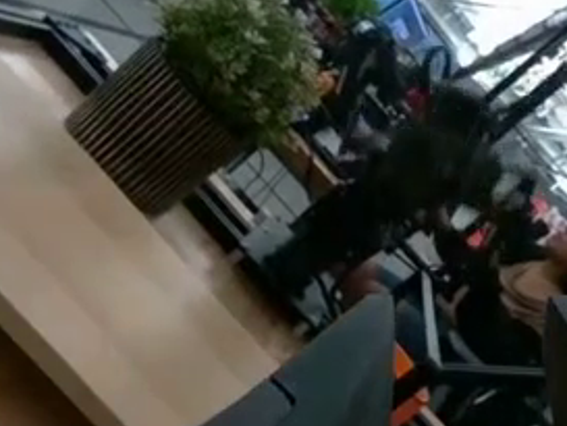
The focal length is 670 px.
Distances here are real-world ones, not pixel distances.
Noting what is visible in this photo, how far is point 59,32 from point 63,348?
1.739 feet

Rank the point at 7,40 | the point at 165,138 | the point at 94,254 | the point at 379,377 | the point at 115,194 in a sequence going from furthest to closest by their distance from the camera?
the point at 7,40 > the point at 165,138 > the point at 115,194 > the point at 94,254 > the point at 379,377

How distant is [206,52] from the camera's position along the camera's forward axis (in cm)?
61.2

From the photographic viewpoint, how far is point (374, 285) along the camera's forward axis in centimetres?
70.5

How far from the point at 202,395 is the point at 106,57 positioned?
0.545 metres

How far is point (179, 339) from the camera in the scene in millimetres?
442

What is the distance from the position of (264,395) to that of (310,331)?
0.693 metres

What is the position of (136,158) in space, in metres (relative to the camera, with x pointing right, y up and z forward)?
(-0.130, 0.049, 0.649)

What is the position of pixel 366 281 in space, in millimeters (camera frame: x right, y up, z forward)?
(90, -73, 717)

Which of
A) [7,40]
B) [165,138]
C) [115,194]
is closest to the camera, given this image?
[115,194]

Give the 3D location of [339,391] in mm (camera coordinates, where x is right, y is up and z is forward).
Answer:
(6, -19, 72)

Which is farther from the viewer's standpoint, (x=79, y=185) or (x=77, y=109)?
(x=77, y=109)

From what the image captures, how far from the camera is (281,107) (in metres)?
0.642

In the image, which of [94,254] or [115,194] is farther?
[115,194]

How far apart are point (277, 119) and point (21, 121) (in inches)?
9.03

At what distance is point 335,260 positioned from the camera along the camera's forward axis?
0.746m

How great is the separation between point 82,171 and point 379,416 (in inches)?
17.83

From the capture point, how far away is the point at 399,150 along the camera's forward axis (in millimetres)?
581

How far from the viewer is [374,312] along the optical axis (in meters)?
0.098

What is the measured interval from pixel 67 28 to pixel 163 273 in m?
0.441

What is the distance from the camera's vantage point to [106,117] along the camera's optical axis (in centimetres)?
65.1

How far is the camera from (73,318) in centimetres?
37.6

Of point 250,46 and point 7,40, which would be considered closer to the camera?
point 250,46
